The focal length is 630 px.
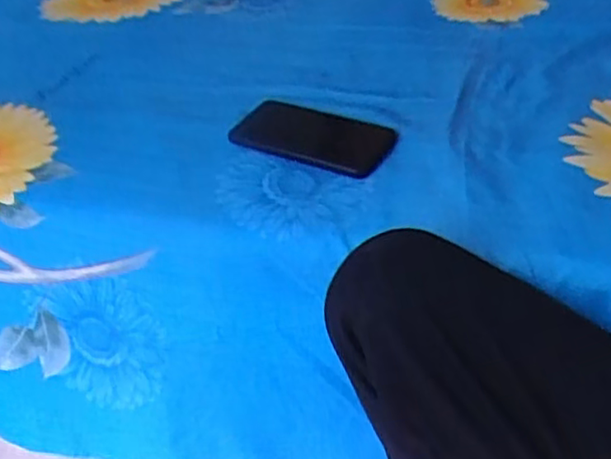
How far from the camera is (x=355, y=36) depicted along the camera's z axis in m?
0.81

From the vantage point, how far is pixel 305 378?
57.2 centimetres

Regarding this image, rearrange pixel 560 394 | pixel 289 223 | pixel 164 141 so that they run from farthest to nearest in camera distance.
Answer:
pixel 164 141, pixel 289 223, pixel 560 394

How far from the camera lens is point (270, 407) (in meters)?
0.60

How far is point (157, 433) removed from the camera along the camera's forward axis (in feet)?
2.06

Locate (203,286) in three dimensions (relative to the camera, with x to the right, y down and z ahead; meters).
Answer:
(-0.088, 0.049, 0.553)

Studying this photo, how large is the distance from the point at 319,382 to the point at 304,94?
298mm

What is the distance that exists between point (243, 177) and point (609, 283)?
320 millimetres

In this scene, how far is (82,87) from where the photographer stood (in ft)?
2.58

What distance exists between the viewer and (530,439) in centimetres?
39.2

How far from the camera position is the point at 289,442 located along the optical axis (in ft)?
2.03

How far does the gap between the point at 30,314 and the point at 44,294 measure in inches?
1.21

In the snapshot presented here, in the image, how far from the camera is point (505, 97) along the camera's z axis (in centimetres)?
62.2

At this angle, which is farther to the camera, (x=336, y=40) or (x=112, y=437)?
(x=336, y=40)

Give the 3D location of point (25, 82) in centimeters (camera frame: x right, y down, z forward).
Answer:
(-34.1, -17.9, 79.5)

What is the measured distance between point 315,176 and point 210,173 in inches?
4.04

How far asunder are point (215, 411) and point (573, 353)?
336 millimetres

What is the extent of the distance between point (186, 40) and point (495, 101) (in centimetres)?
42.6

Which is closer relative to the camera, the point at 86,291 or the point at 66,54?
the point at 86,291

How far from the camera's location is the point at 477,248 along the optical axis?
0.48 m

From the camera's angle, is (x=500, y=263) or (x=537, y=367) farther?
(x=500, y=263)

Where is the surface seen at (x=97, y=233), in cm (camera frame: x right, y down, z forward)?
(-18.8, 0.3, 58.7)

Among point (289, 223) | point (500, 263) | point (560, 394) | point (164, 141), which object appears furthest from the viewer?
point (164, 141)
